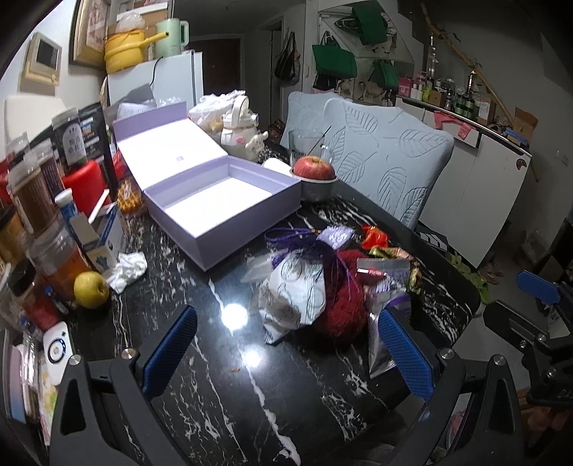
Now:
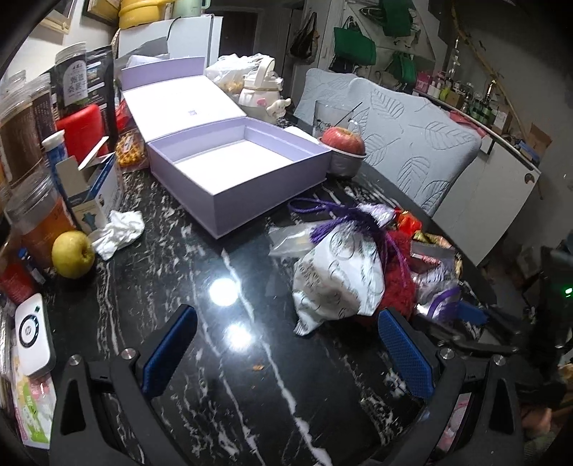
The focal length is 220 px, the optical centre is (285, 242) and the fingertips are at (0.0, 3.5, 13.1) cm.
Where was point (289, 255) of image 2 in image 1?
[258, 280]
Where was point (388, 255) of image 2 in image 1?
[340, 272]
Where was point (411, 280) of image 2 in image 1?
[360, 292]
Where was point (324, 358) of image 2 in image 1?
[289, 362]
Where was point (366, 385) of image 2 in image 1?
[327, 384]
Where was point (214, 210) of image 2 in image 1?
[198, 249]
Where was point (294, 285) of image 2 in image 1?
[259, 304]
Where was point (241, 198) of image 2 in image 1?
[222, 236]
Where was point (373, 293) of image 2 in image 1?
[312, 307]
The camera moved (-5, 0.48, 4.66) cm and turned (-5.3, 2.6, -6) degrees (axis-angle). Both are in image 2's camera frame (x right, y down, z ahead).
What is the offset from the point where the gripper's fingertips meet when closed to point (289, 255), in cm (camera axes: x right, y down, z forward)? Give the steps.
Same point in image 1: (258, 280)
Lens distortion: small
With the camera's turn undone = (258, 280) rotated by (5.3, -2.6, 6) degrees = (245, 256)
Shift in x = 245 - 289 = -44 px
Pixels from centre = 245 - 285 = -40 px
Depth = (focal length · move right - pixels from centre · move ahead) / shift = (220 · (-5) - (-40) · 4.66) / (-44) = (-1100 - (-186.4)) / (-44) = -913.6 / (-44) = 20.8 cm
Right of the camera = (x - centre x) · depth / focal length = (289 - 285) · 20.8 / 220 = 0.4 cm
Down from the camera = (y - centre y) · depth / focal length = (255 - 242) · 20.8 / 220 = 1.2 cm
Offset = (right, down, depth) - fingertips = (0.4, 1.2, 20.8) - (0.0, 3.5, 13.1) = (0.4, -2.3, 7.7) cm
Between the fingers? no
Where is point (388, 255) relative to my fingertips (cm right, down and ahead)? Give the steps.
Same point in image 1: (340, 272)
Lens distortion: too large to triangulate
Depth ≈ 18.9 cm
Right of the camera ≈ 9.6 cm
Down from the camera ≈ 1.2 cm
Offset = (right, down, depth) - fingertips = (9.6, 1.2, 18.9) - (0.0, 3.5, 13.1) = (9.6, -2.3, 5.8) cm
Between the fingers? no
